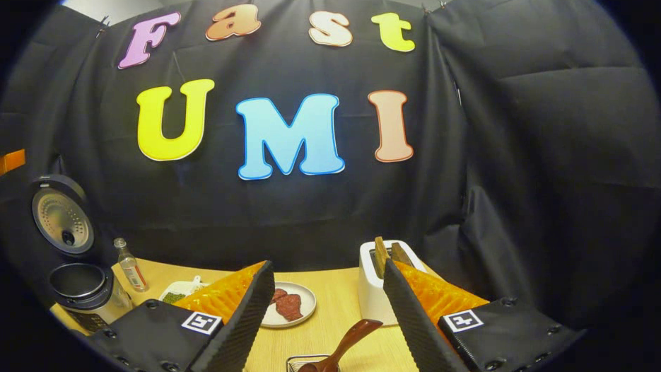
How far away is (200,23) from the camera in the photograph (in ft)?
1.81

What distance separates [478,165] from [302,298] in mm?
836

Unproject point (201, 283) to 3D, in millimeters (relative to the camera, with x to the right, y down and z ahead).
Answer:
(-385, 344, 547)

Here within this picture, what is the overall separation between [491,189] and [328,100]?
72.9 cm

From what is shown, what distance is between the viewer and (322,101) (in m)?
0.71

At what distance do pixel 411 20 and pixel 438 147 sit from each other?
2.465 feet

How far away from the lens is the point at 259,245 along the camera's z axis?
2.411 ft

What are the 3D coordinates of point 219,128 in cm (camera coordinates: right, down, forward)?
(-36.3, -20.8, 65.5)

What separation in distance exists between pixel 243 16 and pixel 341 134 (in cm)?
68.7

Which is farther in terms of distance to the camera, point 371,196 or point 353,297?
point 371,196

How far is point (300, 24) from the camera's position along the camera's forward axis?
2.171 ft

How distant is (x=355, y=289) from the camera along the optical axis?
22.38 inches

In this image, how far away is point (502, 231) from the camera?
66.6cm

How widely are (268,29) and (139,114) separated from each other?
23.76 inches

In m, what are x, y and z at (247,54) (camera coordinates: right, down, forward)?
(-0.299, -0.525, 0.637)

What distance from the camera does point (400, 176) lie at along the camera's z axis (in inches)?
31.85

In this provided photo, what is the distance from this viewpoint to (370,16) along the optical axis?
2.376 feet

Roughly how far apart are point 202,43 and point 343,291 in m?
1.06

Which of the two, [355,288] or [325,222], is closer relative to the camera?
[355,288]

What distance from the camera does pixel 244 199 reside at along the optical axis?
70.5 cm

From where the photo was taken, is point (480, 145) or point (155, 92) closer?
point (155, 92)
